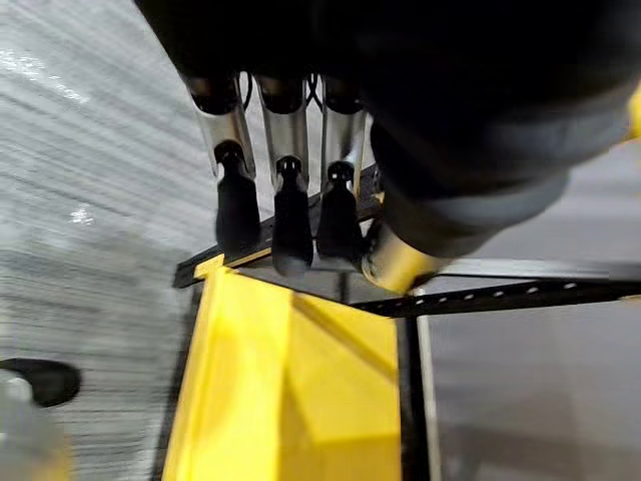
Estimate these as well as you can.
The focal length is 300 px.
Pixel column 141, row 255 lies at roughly 55 centimetres from the camera.
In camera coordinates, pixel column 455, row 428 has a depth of 73 centimetres.
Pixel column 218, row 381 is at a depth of 33 centimetres.
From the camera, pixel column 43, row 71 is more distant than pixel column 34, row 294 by 8 centimetres.
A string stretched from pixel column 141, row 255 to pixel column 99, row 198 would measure 12 centimetres.
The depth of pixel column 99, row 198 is 54 centimetres.
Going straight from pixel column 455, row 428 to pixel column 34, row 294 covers 88 centimetres.
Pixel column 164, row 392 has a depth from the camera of 52 centimetres.
